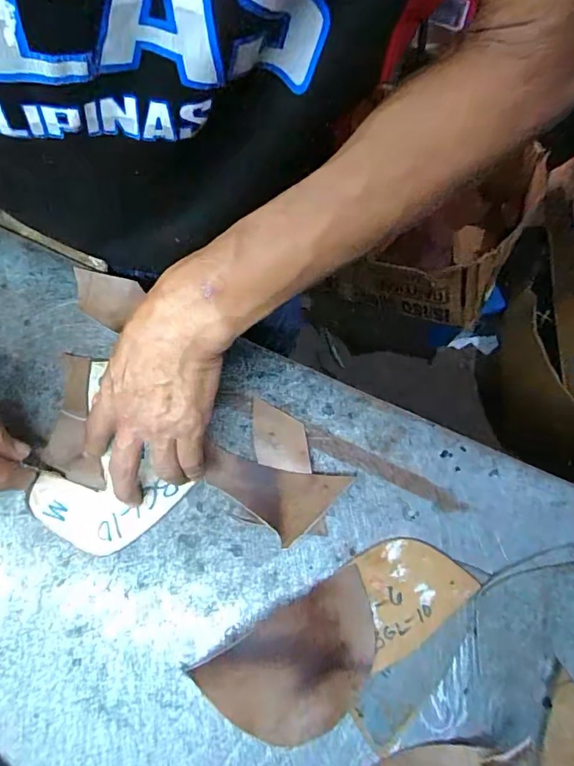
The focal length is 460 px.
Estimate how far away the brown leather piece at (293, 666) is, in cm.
32.5
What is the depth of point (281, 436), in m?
0.376
